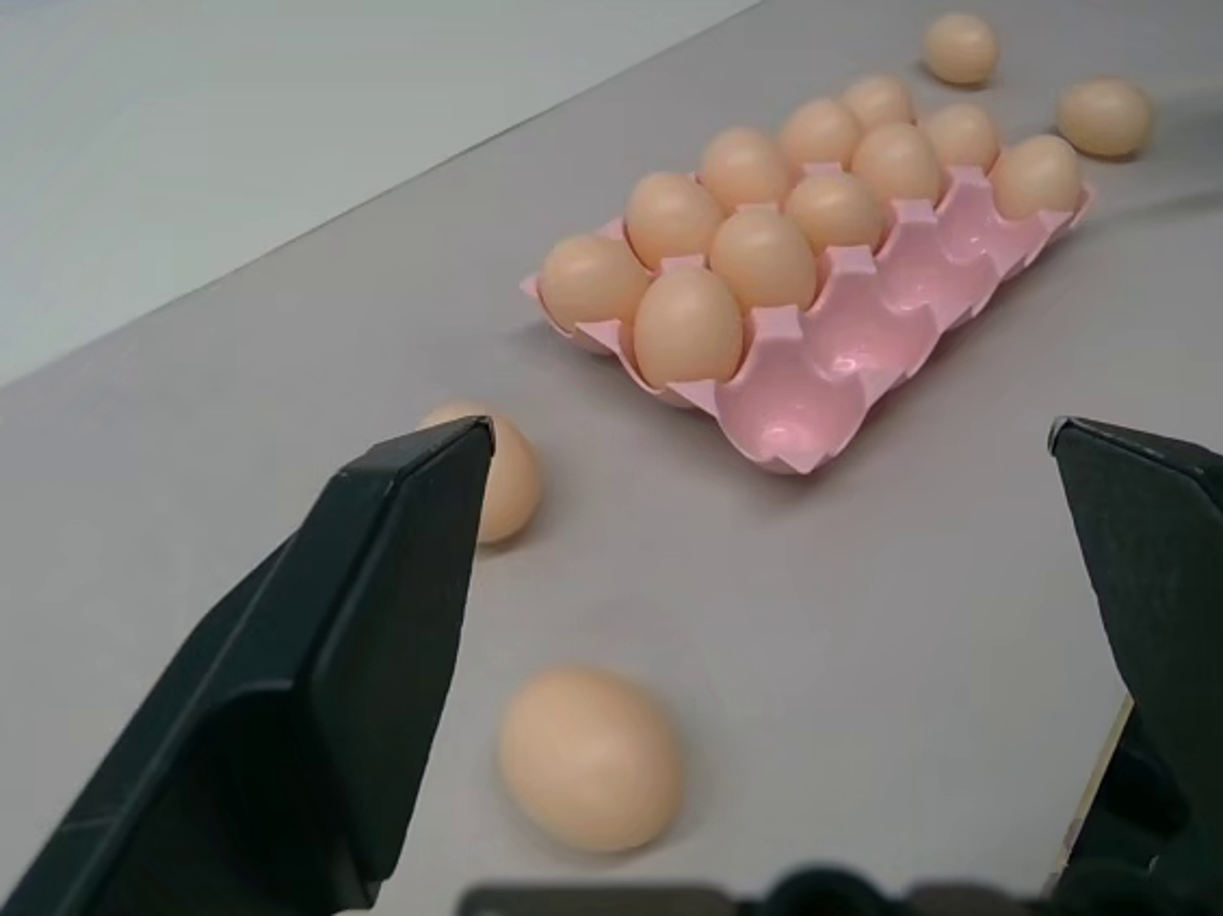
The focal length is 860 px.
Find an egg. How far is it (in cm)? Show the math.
Position in the image: (589, 748)
Edges: (498, 760), (682, 760)
Apparent size = 682 − 498 = 184 px
Real size ≈ 4.2 cm
Distance = focal length × real size / apparent size = 860 × 4.2 / 184 = 19.6 cm
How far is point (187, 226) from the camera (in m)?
0.380
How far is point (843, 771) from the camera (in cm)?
21.1
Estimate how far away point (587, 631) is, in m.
0.238
